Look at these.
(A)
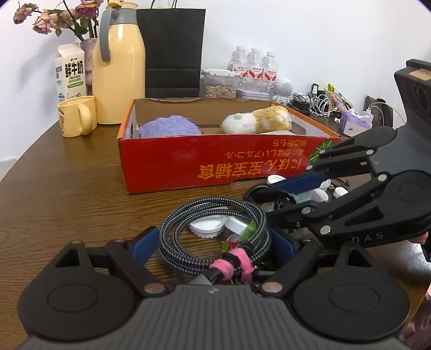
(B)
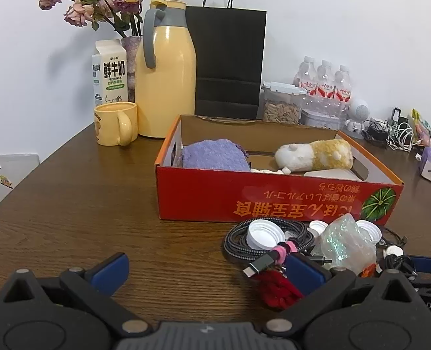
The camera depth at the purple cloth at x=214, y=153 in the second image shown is 0.363 m.
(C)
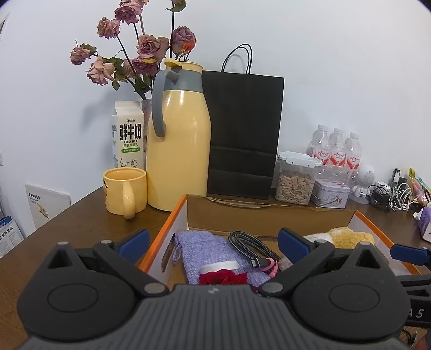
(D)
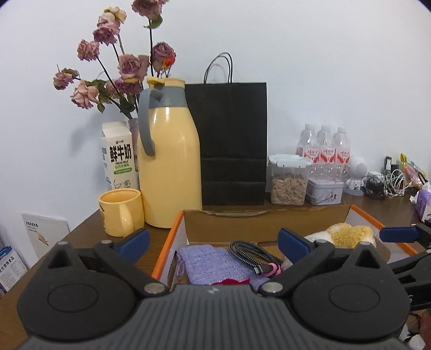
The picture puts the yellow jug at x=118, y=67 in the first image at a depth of 0.364 m.
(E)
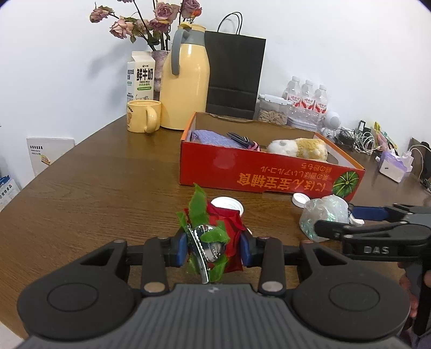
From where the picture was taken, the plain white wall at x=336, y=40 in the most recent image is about 0.587 m away.
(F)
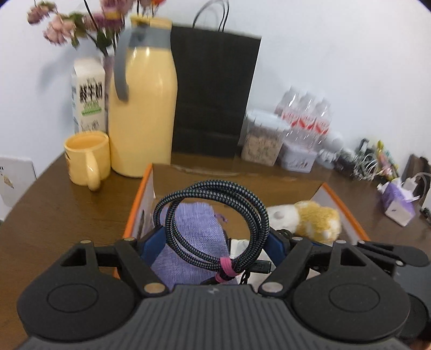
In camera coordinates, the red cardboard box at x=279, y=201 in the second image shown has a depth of 0.273 m.
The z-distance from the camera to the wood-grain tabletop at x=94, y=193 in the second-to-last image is 0.259 m.
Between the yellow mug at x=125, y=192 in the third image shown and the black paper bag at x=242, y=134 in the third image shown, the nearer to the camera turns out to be the yellow mug.
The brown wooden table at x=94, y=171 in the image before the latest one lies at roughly 0.309 m from the camera.
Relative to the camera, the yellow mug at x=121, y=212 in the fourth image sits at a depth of 0.334 m.
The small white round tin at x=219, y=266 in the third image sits 0.186 m from the camera.
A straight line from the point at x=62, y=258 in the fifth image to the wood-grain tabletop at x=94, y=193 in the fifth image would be 0.122 m long.
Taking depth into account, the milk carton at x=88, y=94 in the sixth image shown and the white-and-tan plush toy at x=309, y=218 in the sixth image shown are 0.505 m apart.
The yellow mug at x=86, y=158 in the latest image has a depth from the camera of 0.293 m.
